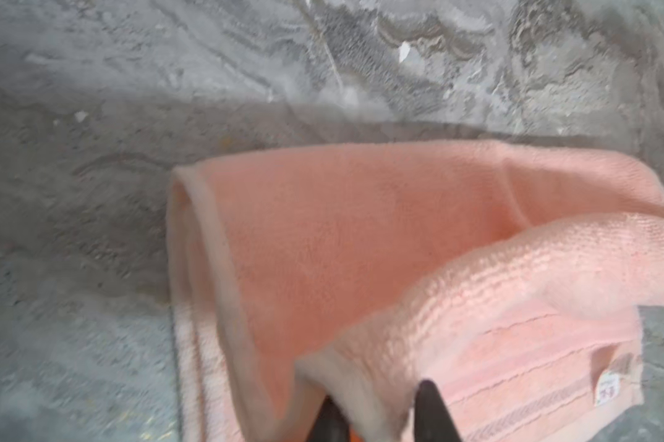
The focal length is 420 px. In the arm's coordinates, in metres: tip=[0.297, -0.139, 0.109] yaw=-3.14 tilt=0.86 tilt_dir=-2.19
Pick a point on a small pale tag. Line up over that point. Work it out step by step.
Small pale tag: at (609, 379)
Spot straight below the gripper: (378, 408)
Offset right in the picture ≈ 0.270 m
Offset up in the picture ≈ -0.053 m, ignoring height (the point only appears above the landing spot because of the viewpoint)
Picture right, in the arm's axes = (cos(yaw), sin(yaw)) = (cos(-3.14), sin(-3.14)) = (-1.000, -0.002)
Picture up, in the arm's axes = (-sin(yaw), cos(yaw)) = (0.002, -1.000)
Move = offset right · picture right + offset up · picture up = 0.270 · (-1.000, -0.002) + (-0.053) · (0.002, -1.000) = (-0.270, 0.052) m
Goal = tip + move = (0.297, -0.139) + (-0.270, 0.052) = (0.027, -0.087) m
Distance to move = √((-0.270)² + 0.052²) = 0.275 m
Lined up before moving (within 0.02 m)? 0.275 ≥ 0.02, so no
